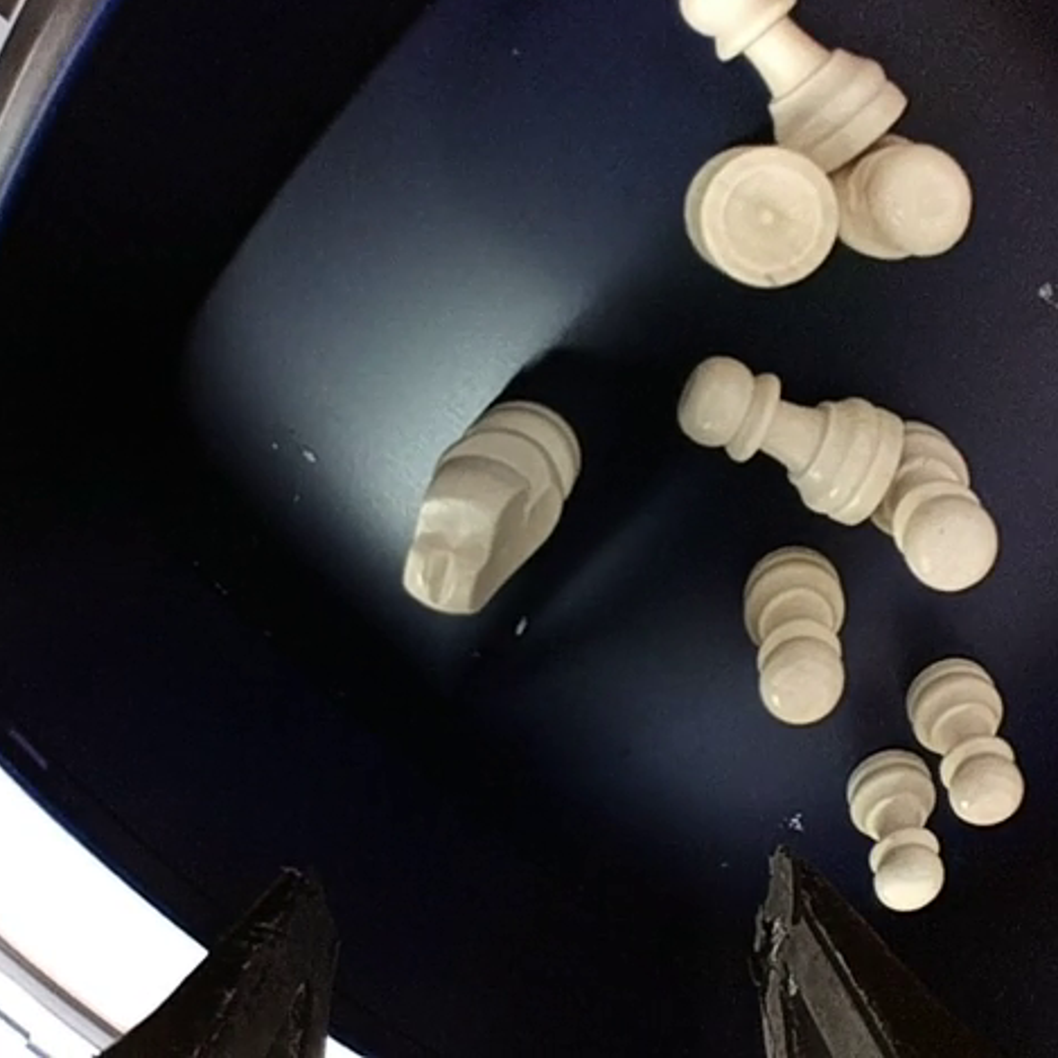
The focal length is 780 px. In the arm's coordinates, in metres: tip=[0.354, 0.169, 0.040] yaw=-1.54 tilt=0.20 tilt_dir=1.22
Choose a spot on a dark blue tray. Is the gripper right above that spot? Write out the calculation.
Dark blue tray: at (134, 427)
Where the gripper would land: (583, 729)
Gap right in the image ≈ -0.077 m
Gap up in the image ≈ 0.053 m
Image right, in the arm's axes = (cos(yaw), sin(yaw)) = (cos(-1.54), sin(-1.54)) = (0.031, -1.000)
Image up, in the arm's axes = (-sin(yaw), cos(yaw)) = (1.000, 0.031)
Move = gap right · image right + gap up · image up = -0.077 · (0.031, -1.000) + 0.053 · (1.000, 0.031) = (0.051, 0.079) m
New position = tip + move = (0.354, 0.169) + (0.051, 0.079) = (0.405, 0.248) m
Length of the move = √(0.051² + 0.079²) = 0.094 m
Lined up (within 0.02 m)? 0.094 ≥ 0.02, so no
